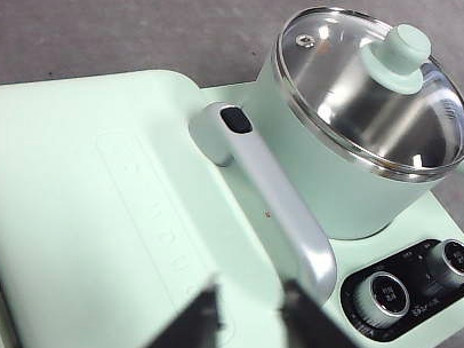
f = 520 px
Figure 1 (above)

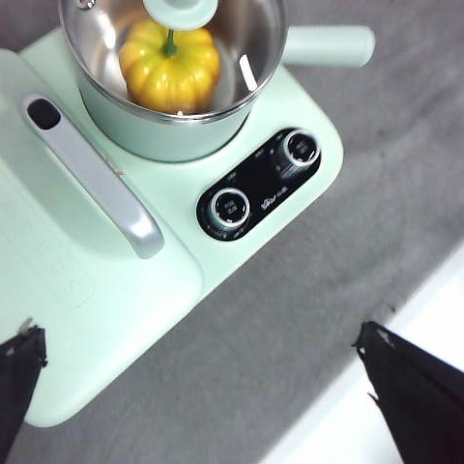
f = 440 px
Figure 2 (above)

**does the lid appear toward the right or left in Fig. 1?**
right

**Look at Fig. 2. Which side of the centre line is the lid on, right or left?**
left

